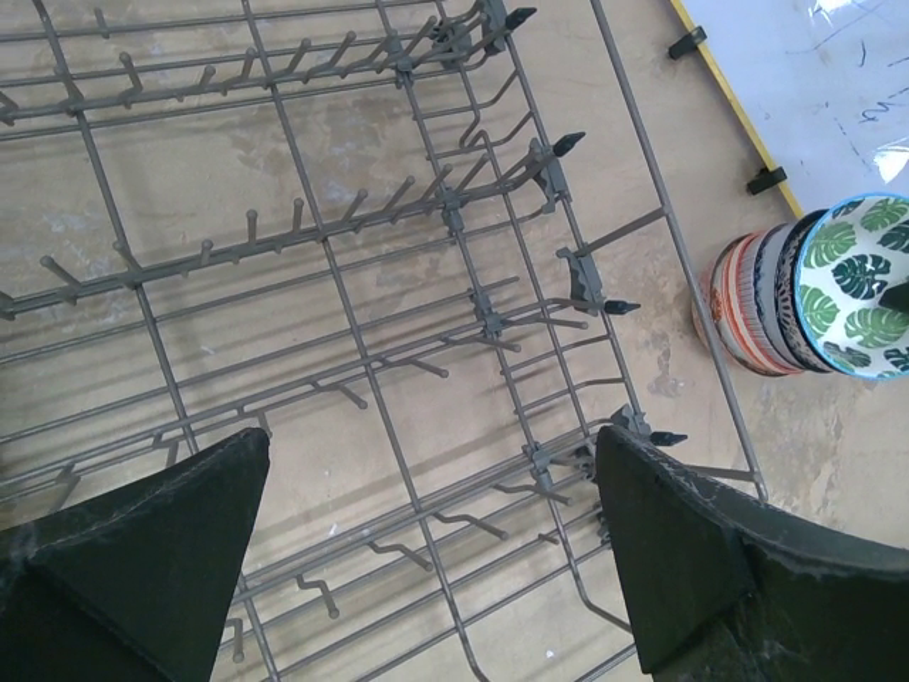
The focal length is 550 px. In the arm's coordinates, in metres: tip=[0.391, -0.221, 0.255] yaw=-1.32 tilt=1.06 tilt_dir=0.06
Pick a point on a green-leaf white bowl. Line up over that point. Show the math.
Green-leaf white bowl: at (854, 256)
Going straight down, the gripper lands at: (330, 448)
Error right in the picture ≈ 0.351 m
Error up in the picture ≈ 0.135 m
Picture right, in the arm's axes = (cos(yaw), sin(yaw)) = (cos(-1.32), sin(-1.32)) = (0.248, -0.969)
Picture up, in the arm's axes = (-sin(yaw), cos(yaw)) = (0.969, 0.248)
Move = error right × picture right + error up × picture up = 0.351 × (0.248, -0.969) + 0.135 × (0.969, 0.248) = (0.218, -0.307) m
Goal = tip + move = (0.391, -0.221) + (0.218, -0.307) = (0.609, -0.528) m
Length of the move = √(0.218² + (-0.307)²) = 0.377 m
Already lined up (within 0.02 m)? 0.377 ≥ 0.02, so no
